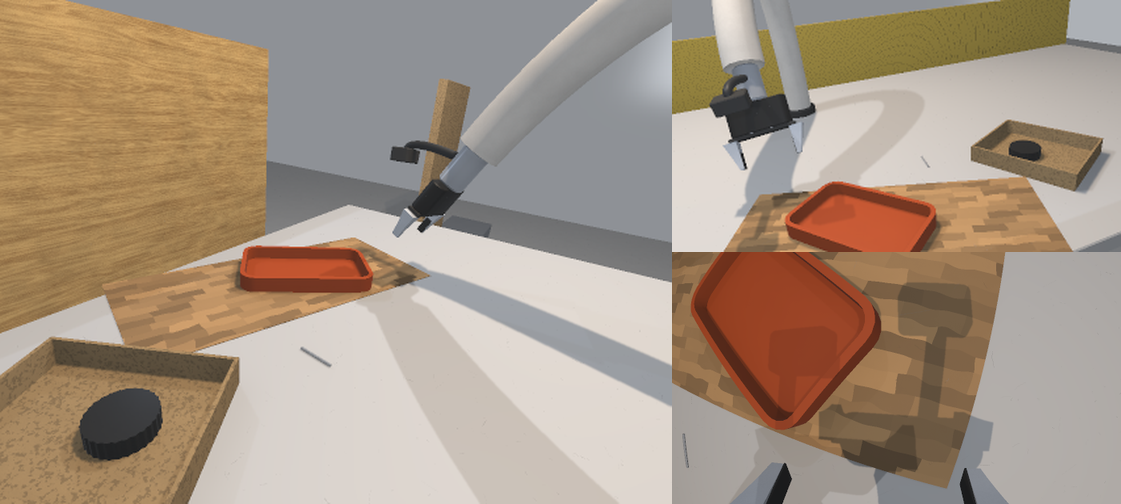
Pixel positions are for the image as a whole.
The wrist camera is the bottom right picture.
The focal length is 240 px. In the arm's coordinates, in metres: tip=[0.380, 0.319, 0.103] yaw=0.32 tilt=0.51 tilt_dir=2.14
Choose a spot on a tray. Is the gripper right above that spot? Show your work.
Tray: at (781, 323)
Where the gripper would land: (896, 441)
Offset right in the picture ≈ -0.109 m
Offset up in the picture ≈ 0.104 m
Picture right, in the arm's axes = (cos(yaw), sin(yaw)) = (cos(0.32), sin(0.32)) = (0.949, 0.315)
Picture up, in the arm's axes = (-sin(yaw), cos(yaw)) = (-0.315, 0.949)
Move = offset right × picture right + offset up × picture up = -0.109 × (0.949, 0.315) + 0.104 × (-0.315, 0.949) = (-0.136, 0.064) m
New position = tip + move = (0.380, 0.319) + (-0.136, 0.064) = (0.244, 0.383) m
Distance to move = √((-0.136)² + 0.064²) = 0.150 m
Lined up (within 0.02 m)? 0.150 ≥ 0.02, so no
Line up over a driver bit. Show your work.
Driver bit: at (685, 450)
Where the gripper would land: (896, 441)
Offset right in the picture ≈ -0.284 m
Offset up in the picture ≈ -0.039 m
Picture right, in the arm's axes = (cos(yaw), sin(yaw)) = (cos(0.32), sin(0.32)) = (0.949, 0.315)
Picture up, in the arm's axes = (-sin(yaw), cos(yaw)) = (-0.315, 0.949)
Move = offset right × picture right + offset up × picture up = -0.284 × (0.949, 0.315) + (-0.039) × (-0.315, 0.949) = (-0.257, -0.126) m
New position = tip + move = (0.380, 0.319) + (-0.257, -0.126) = (0.123, 0.193) m
Distance to move = √((-0.257)² + (-0.126)²) = 0.286 m
Lined up to begin with (within 0.02 m)? 0.286 ≥ 0.02, so no
